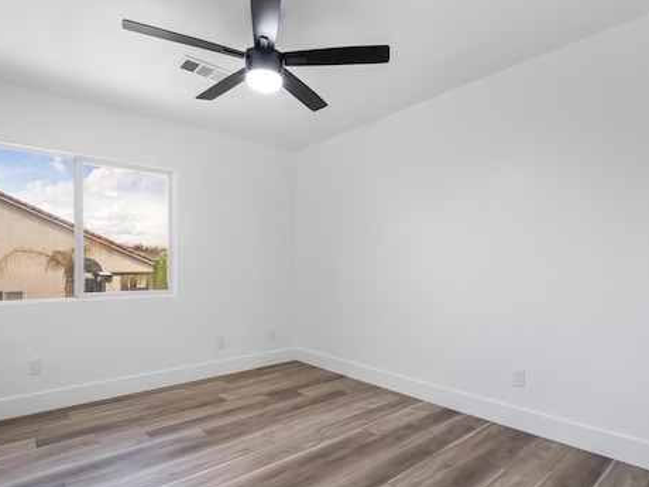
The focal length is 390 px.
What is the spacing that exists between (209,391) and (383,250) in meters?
2.15

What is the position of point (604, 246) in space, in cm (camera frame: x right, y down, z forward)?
(178, 2, 236)

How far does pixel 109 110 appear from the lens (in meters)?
3.68

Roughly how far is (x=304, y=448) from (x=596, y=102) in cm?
293

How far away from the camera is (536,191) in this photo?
2.71 m

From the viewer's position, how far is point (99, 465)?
233 centimetres

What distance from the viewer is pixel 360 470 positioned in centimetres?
219

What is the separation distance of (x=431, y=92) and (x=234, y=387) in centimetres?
326

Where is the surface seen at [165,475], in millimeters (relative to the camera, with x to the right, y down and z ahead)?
(-911, 1340, 2206)

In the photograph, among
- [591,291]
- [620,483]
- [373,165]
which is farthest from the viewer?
[373,165]

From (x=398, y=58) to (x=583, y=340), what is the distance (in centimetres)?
228

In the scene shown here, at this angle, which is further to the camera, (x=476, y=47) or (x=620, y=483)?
(x=476, y=47)

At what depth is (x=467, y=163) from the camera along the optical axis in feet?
10.3

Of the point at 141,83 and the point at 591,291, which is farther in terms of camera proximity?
the point at 141,83

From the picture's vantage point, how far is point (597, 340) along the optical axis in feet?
7.73

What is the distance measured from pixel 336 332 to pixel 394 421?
59.6 inches

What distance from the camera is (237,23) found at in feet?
7.94

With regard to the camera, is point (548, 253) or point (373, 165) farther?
point (373, 165)

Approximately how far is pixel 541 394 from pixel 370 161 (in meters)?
2.59

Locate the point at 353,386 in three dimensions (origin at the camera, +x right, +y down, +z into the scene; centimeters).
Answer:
(30, 143, 377)

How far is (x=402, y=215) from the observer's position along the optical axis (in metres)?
3.66

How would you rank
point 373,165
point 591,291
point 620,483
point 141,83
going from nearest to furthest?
1. point 620,483
2. point 591,291
3. point 141,83
4. point 373,165

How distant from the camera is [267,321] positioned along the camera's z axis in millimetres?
4604
